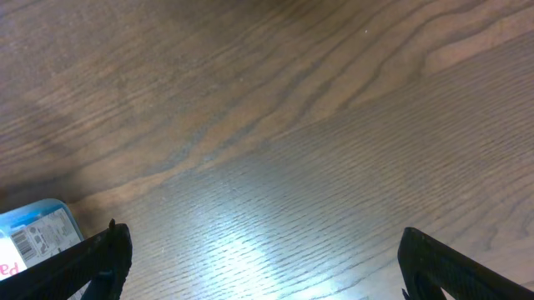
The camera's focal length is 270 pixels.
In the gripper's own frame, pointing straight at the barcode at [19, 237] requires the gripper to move down.
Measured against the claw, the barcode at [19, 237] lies left.
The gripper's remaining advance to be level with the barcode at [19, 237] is 8.6cm.
